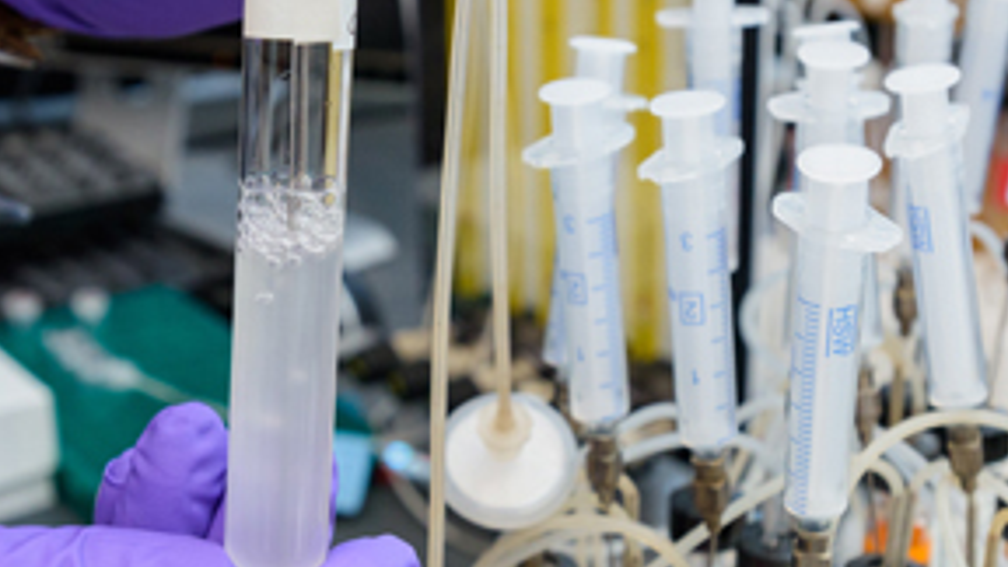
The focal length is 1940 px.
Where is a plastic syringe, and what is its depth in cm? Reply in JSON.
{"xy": [827, 320], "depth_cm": 38.9}
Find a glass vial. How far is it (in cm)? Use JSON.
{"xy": [295, 141], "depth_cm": 38.4}
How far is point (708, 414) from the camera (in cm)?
42.8
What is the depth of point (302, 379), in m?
0.379
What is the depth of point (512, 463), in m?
0.431
